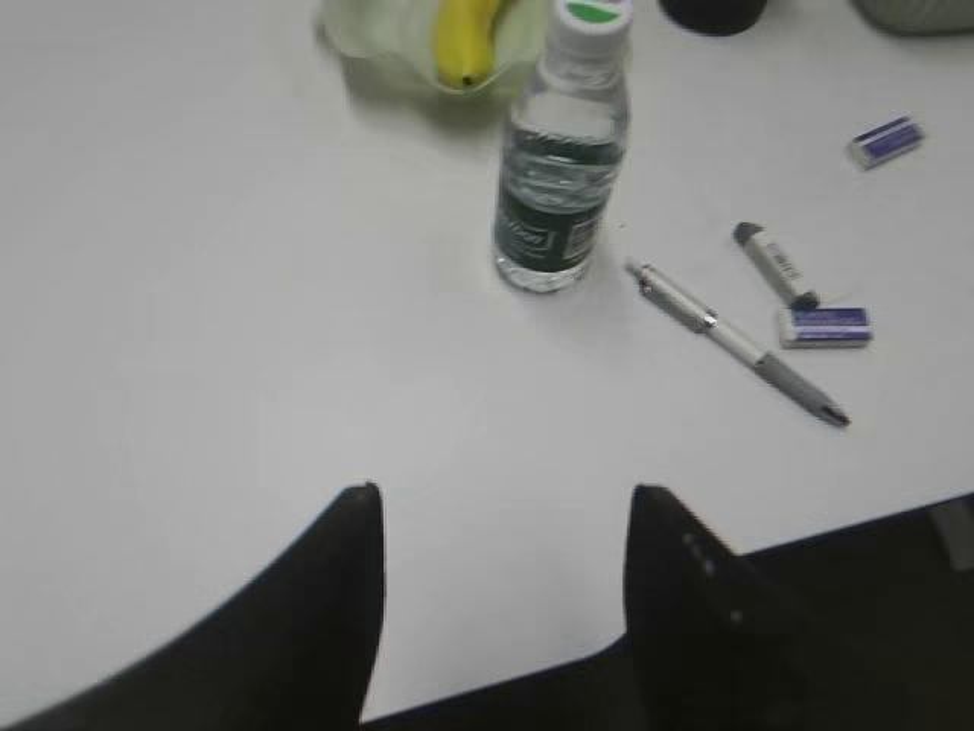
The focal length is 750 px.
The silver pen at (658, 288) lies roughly 0.32 meters from the fingertips.
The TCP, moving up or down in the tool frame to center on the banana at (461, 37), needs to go 0.08 meters up.
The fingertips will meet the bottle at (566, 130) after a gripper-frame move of 0.03 meters to the right, 0.04 meters up and 0.23 meters forward.
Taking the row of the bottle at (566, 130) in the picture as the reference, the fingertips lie below it.
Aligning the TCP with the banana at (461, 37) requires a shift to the left.
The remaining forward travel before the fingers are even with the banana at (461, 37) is 0.37 meters.
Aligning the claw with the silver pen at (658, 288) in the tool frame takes 0.09 meters to the right and 0.05 meters down.
